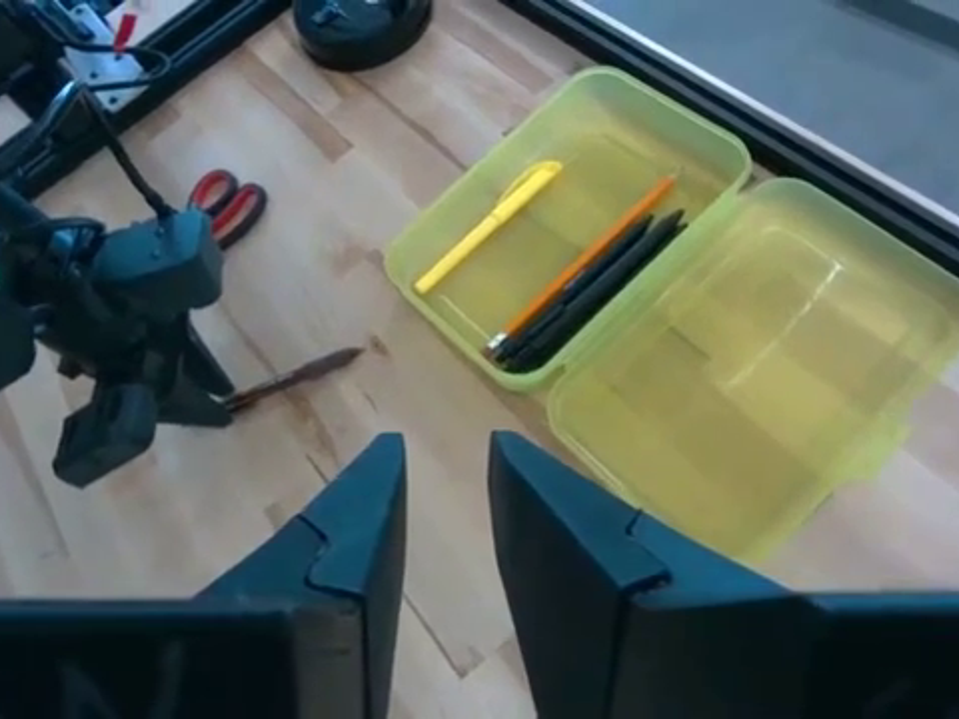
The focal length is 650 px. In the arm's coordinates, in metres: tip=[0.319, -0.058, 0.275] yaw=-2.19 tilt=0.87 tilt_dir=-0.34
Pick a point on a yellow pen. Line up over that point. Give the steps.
Yellow pen: pixel (536, 176)
Spot straight below the gripper: (579, 614)
Gap right in the picture: about 0.006 m, after correcting for the viewing angle (in raw pixels, the point is left of the landing spot)
Gap up in the picture: about 0.288 m
Picture right, in the arm's axes = (cos(yaw), sin(yaw)) = (cos(-2.19), sin(-2.19)) = (-0.580, -0.814)
Picture up, in the arm's axes = (-sin(yaw), cos(yaw)) = (0.814, -0.580)
Move = gap right * picture right + gap up * picture up = 0.006 * (-0.580, -0.814) + 0.288 * (0.814, -0.580) = (0.231, -0.172) m
Target = tip + move = (0.319, -0.058) + (0.231, -0.172) = (0.550, -0.230) m
Length of the move = sqrt(0.231^2 + (-0.172)^2) = 0.288 m
Lined up before moving (within 0.02 m)? 0.288 >= 0.02, so no
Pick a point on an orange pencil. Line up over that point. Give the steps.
Orange pencil: pixel (666, 182)
Spot straight below the gripper: (579, 614)
Gap right in the picture: about 0.090 m
Gap up in the picture: about 0.269 m
Picture right, in the arm's axes = (cos(yaw), sin(yaw)) = (cos(-2.19), sin(-2.19)) = (-0.580, -0.814)
Picture up, in the arm's axes = (-sin(yaw), cos(yaw)) = (0.814, -0.580)
Move = gap right * picture right + gap up * picture up = 0.090 * (-0.580, -0.814) + 0.269 * (0.814, -0.580) = (0.167, -0.229) m
Target = tip + move = (0.319, -0.058) + (0.167, -0.229) = (0.486, -0.287) m
Length of the move = sqrt(0.167^2 + (-0.229)^2) = 0.283 m
Lined up before moving (within 0.02 m)? 0.283 >= 0.02, so no
